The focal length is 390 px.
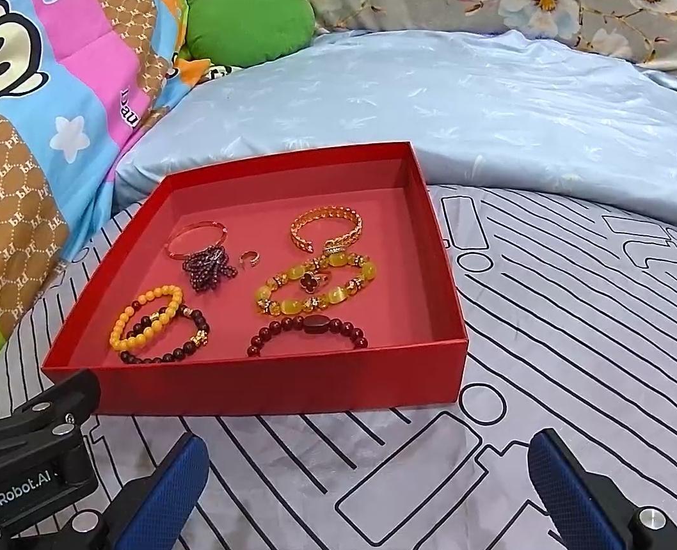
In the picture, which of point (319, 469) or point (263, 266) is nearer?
point (319, 469)

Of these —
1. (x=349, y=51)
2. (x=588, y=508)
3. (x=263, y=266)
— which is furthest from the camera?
(x=349, y=51)

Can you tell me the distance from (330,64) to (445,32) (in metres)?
0.395

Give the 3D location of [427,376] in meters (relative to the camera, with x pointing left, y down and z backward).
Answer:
(-0.041, 0.046, -0.174)

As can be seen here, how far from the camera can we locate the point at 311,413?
0.198 meters

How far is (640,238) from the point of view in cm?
28.1

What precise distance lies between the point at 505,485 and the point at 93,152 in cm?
55.0

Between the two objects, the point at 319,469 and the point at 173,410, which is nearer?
the point at 319,469

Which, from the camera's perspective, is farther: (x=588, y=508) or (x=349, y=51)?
(x=349, y=51)

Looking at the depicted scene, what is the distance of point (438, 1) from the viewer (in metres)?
0.858

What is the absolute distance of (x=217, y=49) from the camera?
2.661 feet

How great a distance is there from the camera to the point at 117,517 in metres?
0.059

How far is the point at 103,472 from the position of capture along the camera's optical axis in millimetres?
182

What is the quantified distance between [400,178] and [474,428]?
25.0cm

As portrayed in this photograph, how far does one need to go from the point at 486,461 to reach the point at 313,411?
9.1cm

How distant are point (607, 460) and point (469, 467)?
7.5 centimetres

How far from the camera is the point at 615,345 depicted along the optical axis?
20.1cm

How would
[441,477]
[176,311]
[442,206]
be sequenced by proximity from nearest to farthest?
[441,477]
[176,311]
[442,206]

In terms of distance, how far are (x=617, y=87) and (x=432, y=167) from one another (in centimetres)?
60.9

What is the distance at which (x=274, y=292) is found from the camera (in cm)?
27.7

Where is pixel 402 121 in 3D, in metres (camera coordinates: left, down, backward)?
(-0.069, -0.175, -0.423)

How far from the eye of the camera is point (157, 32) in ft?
1.860

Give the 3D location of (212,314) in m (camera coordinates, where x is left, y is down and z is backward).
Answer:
(0.089, 0.026, -0.269)
